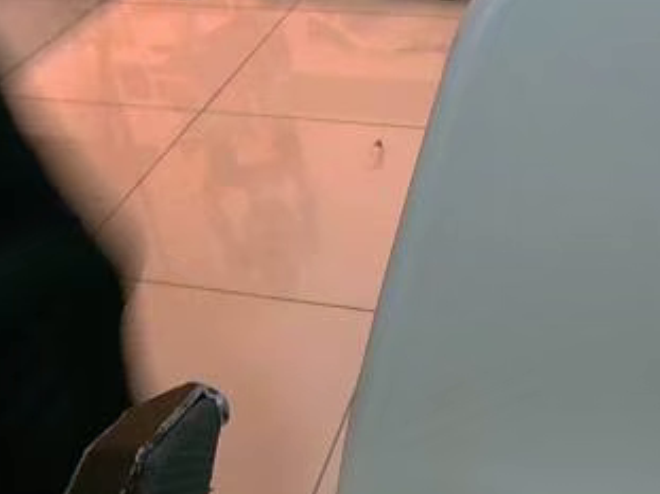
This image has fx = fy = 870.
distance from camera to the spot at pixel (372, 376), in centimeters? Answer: 44cm
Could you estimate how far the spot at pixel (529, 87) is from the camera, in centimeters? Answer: 39cm
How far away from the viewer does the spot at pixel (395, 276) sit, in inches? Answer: 17in
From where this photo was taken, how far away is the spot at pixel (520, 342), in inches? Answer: 17in
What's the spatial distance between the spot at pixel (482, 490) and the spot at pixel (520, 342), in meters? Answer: 0.09m
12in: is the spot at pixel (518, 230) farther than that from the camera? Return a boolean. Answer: true
